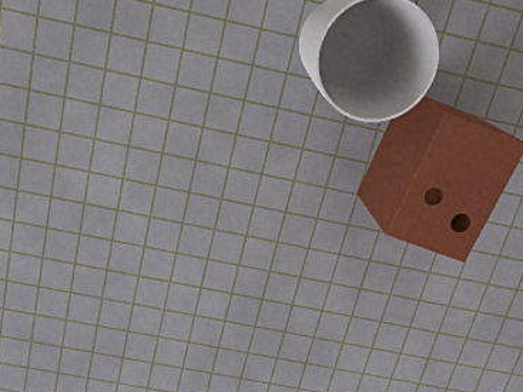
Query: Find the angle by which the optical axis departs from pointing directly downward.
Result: 18°
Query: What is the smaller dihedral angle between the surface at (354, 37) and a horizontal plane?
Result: 0°
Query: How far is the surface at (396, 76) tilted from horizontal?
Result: 87°
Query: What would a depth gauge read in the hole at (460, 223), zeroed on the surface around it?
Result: 1.4 centimeters
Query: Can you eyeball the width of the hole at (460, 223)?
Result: 1.0 centimeters
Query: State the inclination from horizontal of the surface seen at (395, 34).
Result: 87°
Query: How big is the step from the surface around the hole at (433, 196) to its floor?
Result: 0.5 centimeters
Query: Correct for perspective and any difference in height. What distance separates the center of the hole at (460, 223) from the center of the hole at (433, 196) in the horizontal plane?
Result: 2.1 centimeters
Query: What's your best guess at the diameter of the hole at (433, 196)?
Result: 0.9 centimeters
